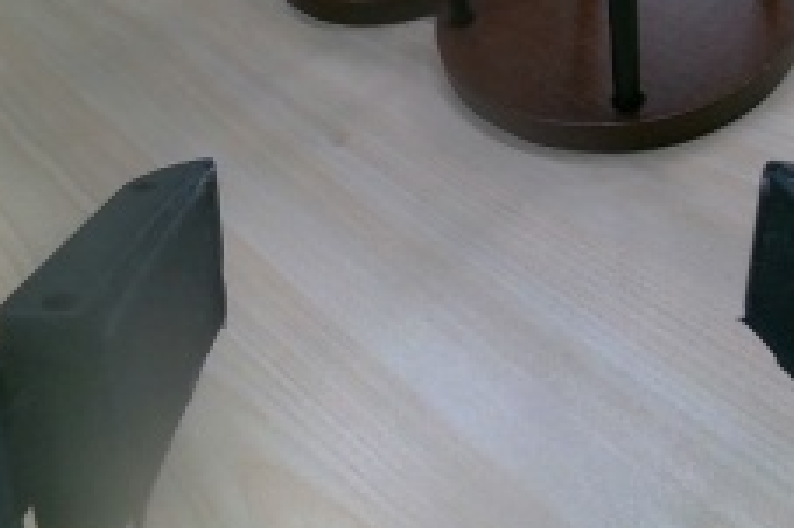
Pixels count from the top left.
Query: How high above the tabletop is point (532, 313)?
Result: 0.000 metres
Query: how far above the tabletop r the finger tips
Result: 0.068 metres
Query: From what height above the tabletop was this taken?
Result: 0.154 metres
